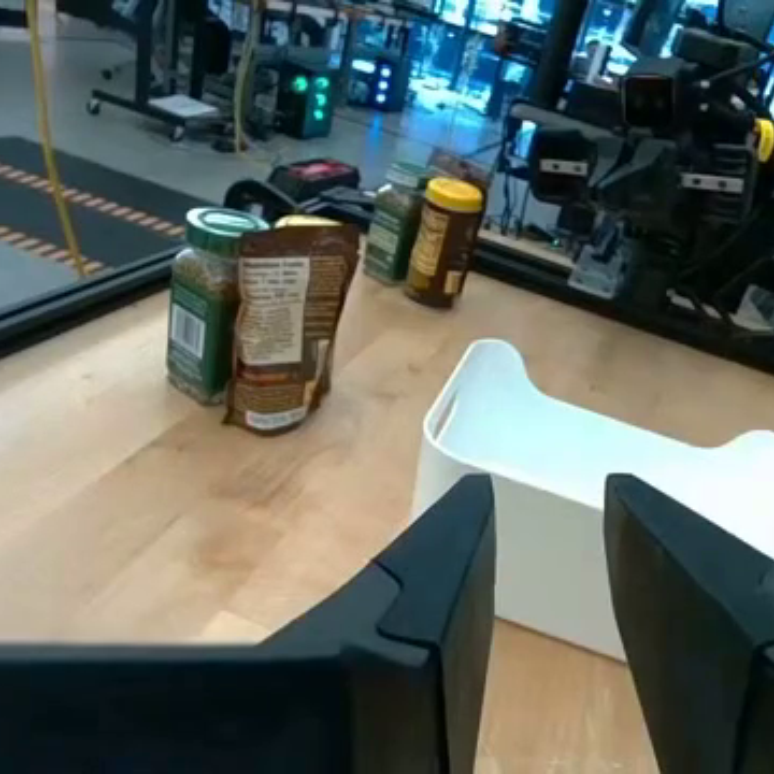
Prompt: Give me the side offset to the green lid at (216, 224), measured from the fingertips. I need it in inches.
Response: 6.1 inches left

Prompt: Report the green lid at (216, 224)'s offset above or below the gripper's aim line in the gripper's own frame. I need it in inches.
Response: 0.5 inches up

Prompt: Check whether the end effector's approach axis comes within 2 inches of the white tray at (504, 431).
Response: no

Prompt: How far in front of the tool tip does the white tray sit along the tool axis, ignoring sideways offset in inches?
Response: 10.9 inches

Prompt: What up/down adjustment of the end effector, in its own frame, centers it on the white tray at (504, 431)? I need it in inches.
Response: 4.1 inches down

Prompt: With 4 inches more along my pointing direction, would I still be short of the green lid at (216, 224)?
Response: yes

